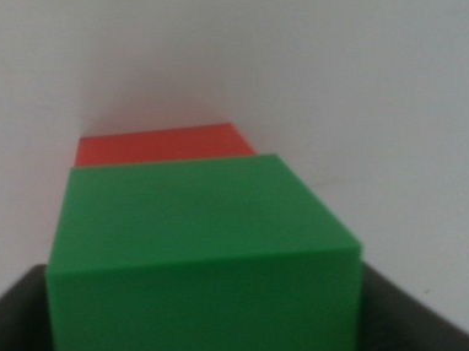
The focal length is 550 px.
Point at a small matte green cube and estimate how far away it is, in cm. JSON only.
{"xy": [204, 271], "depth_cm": 9.8}
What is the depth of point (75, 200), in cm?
13.0
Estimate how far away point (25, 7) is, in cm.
16.4
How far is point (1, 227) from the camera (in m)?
0.183
